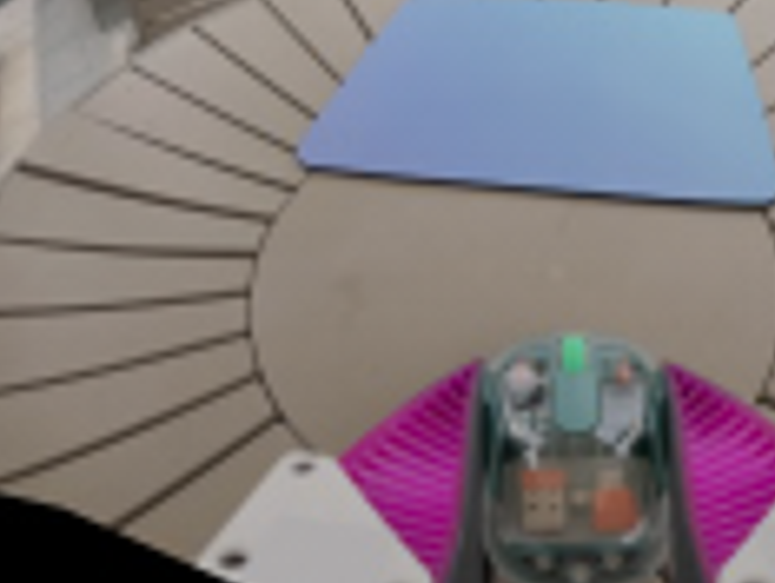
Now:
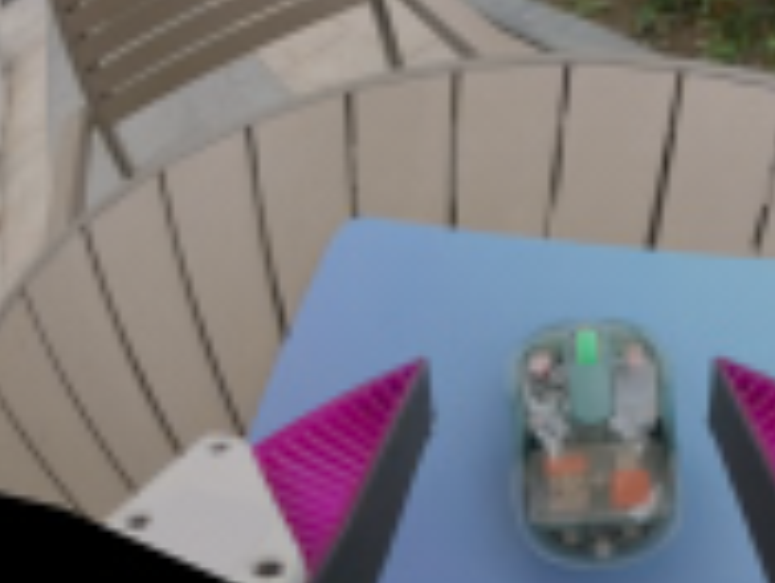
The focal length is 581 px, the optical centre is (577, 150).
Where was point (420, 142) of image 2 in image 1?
out of view
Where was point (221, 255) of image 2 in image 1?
[320, 18]
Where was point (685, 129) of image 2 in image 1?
out of view
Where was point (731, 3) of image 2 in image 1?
hidden
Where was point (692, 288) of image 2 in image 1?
[626, 14]
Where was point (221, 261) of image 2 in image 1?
[321, 20]
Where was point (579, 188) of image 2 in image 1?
out of view
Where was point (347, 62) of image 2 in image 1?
hidden
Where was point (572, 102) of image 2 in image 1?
out of view
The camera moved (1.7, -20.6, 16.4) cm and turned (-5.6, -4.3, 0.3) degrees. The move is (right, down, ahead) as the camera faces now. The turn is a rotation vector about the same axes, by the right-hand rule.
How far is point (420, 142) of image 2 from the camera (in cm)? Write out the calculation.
Match in image 1: out of view, so can't triangulate
Estimated depth: about 32.8 cm
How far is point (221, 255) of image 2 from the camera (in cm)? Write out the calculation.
Match in image 1: (320, 18)
Lens distortion: too large to triangulate
Estimated depth: about 27.0 cm
